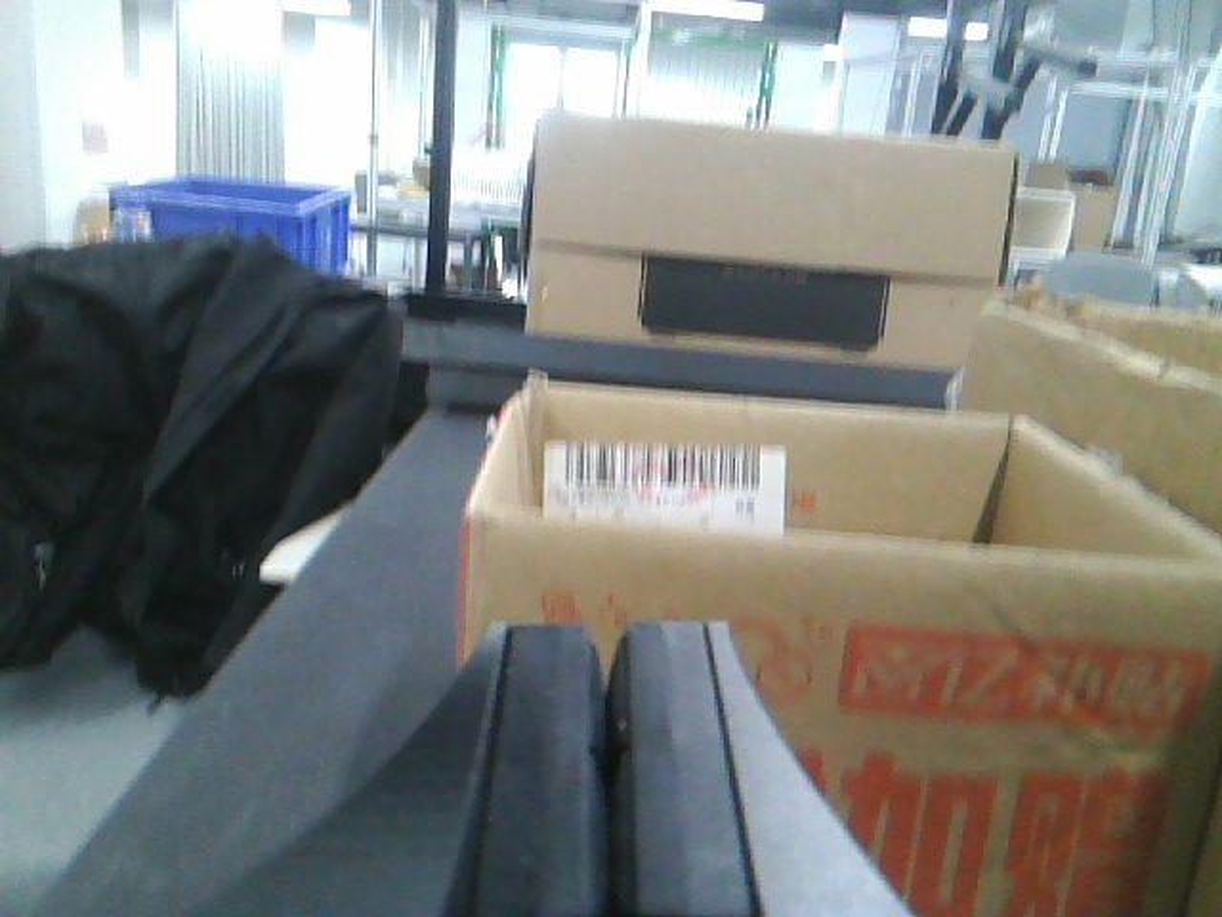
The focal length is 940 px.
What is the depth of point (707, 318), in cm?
97.6
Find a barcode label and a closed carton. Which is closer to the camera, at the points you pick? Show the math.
Barcode label: at (663, 488), depth ≈ 38.6 cm
Closed carton: at (764, 230), depth ≈ 95.6 cm
Comparison: 38.6 < 95.6
Answer: barcode label
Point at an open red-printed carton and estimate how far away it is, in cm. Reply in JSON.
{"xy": [993, 726], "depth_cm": 24.4}
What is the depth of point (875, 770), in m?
0.25
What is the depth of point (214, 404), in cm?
101.4
